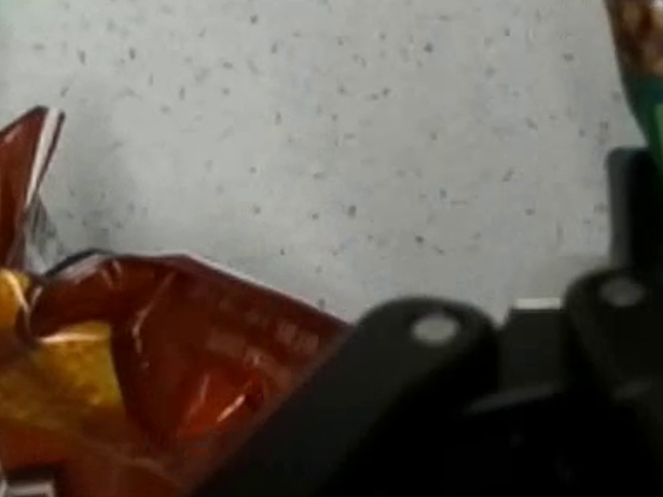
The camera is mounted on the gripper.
<question>How far is pixel (83, 317) to the red-orange packet at (119, 399), in centimeters? Number only.</question>
<answer>2.0</answer>
<question>For this image, is pixel (148, 276) less than 50 centimeters away from the camera?</question>
<answer>Yes.</answer>
<question>need distance pixel (402, 19) to pixel (582, 233)
Measure in centimeters. Number only.</question>
<answer>7.3</answer>
<question>How far back from the lens is the red-orange packet at (119, 399), in centimeters? Number only.</question>
<answer>29.7</answer>
